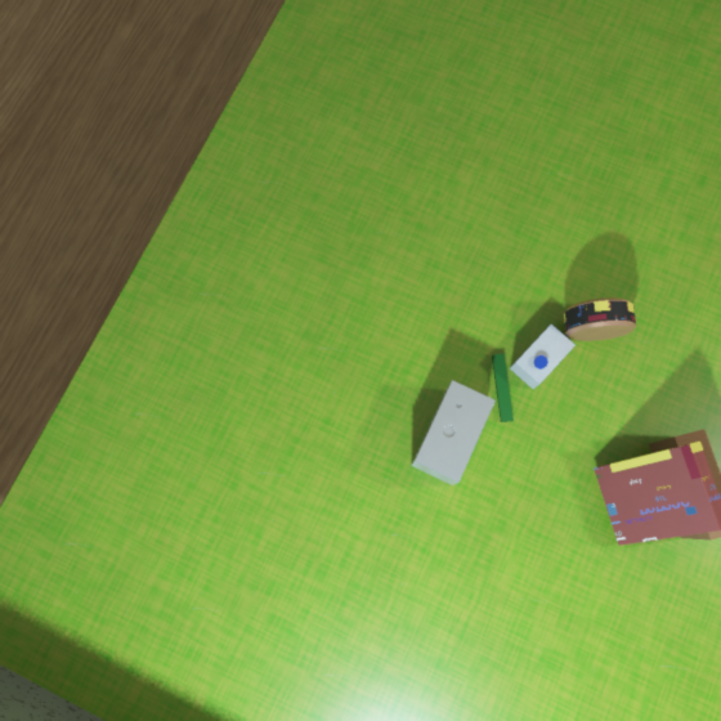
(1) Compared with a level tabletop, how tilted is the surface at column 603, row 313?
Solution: 12 deg
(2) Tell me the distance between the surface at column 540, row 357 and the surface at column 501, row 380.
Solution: 61 mm
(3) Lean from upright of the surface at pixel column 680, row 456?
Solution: 38 deg
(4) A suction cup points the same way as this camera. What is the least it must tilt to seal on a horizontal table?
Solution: 13 deg
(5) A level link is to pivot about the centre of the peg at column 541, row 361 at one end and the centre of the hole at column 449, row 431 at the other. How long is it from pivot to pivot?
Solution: 150 mm
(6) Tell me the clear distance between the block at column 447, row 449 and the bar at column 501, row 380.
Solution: 16 mm
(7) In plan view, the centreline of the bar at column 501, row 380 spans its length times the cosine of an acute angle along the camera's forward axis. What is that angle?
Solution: 2 deg
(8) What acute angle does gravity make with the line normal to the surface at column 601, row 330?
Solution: 89 deg
